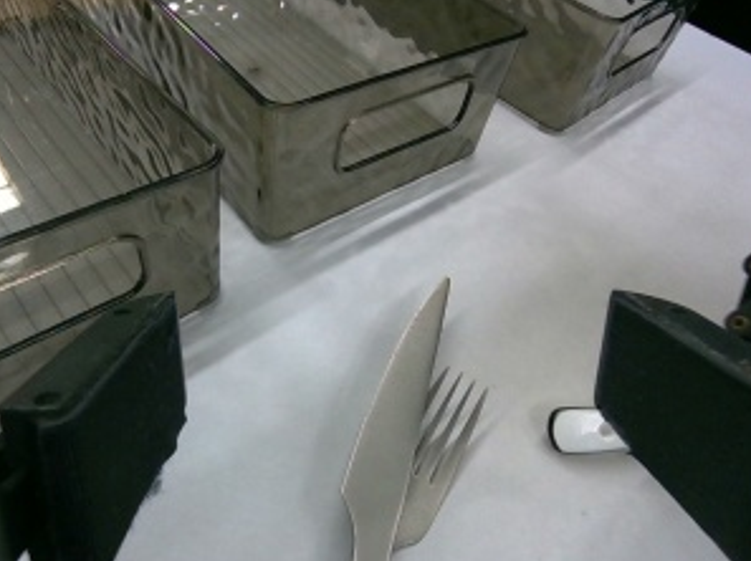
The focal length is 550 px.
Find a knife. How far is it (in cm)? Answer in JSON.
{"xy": [380, 463], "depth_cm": 18.2}
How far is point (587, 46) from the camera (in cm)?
30.9
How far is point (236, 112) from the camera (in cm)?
22.1
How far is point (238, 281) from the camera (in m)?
0.24
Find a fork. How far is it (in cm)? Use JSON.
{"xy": [441, 453], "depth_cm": 20.7}
